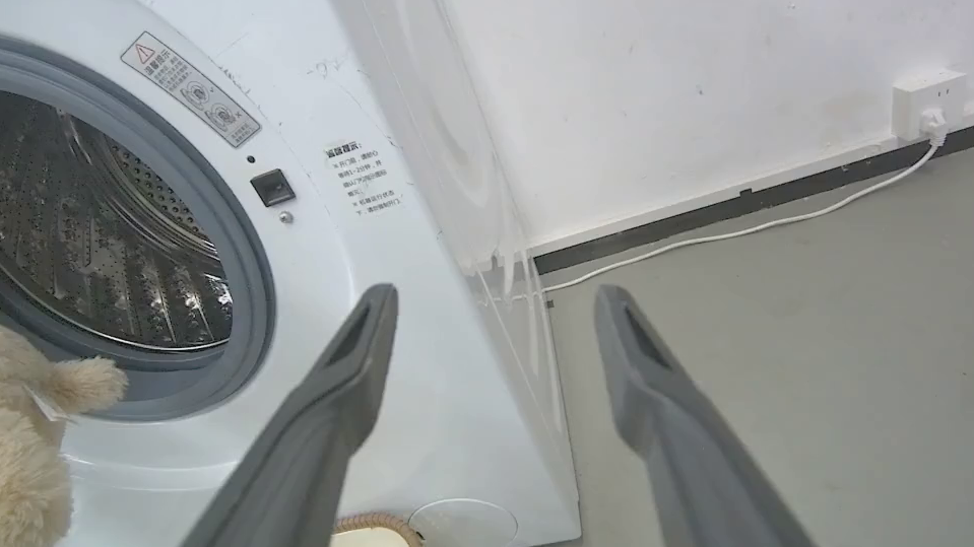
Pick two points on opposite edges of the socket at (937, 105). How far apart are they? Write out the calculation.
Real size ≈ 10.7 cm
Edge pixels: (893, 105), (964, 105)
Size in pixels = 964 - 893 = 71 px
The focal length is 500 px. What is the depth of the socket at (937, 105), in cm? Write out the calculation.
Depth = focal length * real size / size in pixels = 500 * 10.7 / 71 = 75.4 cm
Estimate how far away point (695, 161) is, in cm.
84.3
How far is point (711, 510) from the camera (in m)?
0.07
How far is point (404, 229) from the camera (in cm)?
32.1
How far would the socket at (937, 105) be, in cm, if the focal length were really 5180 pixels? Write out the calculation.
Depth = focal length * real size / size in pixels = 5180 * 10.7 / 71 = 780.6 cm
